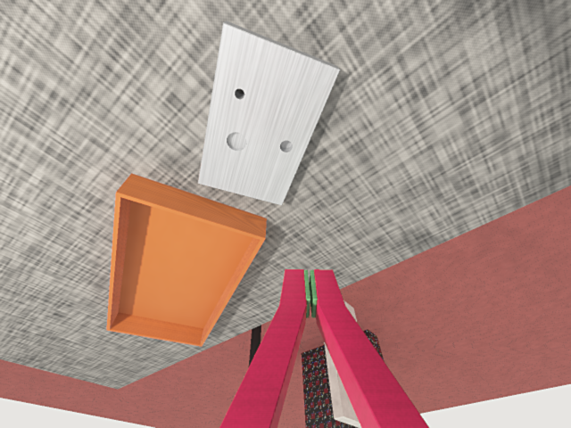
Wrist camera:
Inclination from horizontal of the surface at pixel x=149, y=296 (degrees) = 0
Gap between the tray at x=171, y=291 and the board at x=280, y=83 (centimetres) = 2.3
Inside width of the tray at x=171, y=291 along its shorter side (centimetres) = 12.6
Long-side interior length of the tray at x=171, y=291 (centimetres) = 25.2
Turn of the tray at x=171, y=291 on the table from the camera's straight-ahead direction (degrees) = 26
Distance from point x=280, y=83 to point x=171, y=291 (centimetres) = 30.0
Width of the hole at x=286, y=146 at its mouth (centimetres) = 1.0
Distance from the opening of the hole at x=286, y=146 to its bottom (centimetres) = 0.8
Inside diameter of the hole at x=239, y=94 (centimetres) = 0.7
